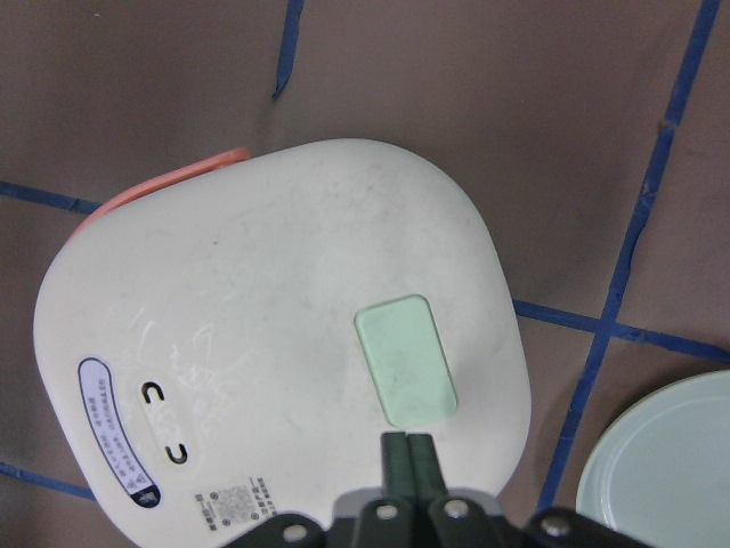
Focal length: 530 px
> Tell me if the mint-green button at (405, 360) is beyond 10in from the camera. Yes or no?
no
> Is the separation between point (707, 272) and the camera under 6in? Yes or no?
no
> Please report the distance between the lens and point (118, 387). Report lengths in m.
I'd say 0.20m.
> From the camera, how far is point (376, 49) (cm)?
The camera is 34cm from point (376, 49).
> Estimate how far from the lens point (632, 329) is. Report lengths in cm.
Roughly 35cm.
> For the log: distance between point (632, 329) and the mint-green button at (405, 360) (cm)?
Best guess: 24cm.
